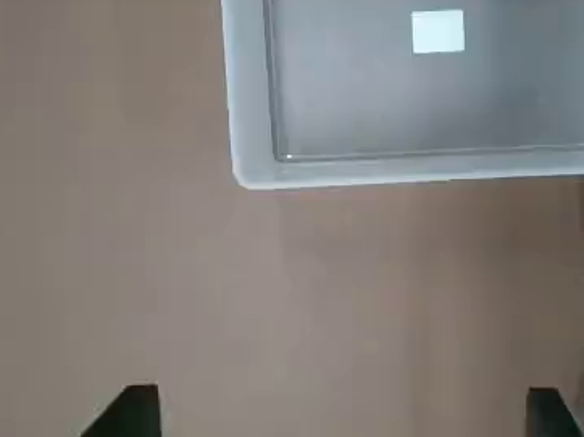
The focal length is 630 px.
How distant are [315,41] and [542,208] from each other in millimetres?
257

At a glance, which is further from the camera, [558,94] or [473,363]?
[473,363]

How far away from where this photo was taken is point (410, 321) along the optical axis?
0.58m

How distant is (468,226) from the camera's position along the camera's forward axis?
562 mm

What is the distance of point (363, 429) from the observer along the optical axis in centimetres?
60.6

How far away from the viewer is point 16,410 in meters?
0.66

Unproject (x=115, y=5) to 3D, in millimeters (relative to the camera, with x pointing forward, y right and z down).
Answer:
(584, -158, -193)

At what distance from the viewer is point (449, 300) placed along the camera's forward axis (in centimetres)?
57.5

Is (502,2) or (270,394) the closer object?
(502,2)

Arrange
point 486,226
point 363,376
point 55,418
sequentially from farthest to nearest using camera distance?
point 55,418, point 363,376, point 486,226

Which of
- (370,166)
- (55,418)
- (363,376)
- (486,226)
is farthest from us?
(55,418)

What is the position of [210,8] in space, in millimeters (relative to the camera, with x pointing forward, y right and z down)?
(570, -72, -189)

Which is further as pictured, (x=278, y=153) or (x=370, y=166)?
(x=278, y=153)

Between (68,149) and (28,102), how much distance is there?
56 millimetres

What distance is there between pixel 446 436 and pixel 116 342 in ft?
1.08

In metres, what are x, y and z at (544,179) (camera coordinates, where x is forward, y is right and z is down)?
(0.544, 0.229, -0.035)

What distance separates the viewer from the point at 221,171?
591 millimetres

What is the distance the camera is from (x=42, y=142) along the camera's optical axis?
2.013 feet

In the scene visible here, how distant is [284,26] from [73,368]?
1.262 feet

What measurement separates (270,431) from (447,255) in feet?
0.80

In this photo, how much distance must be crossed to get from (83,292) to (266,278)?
0.18 metres

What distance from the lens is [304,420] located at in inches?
24.20

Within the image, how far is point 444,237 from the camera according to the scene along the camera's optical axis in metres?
0.57
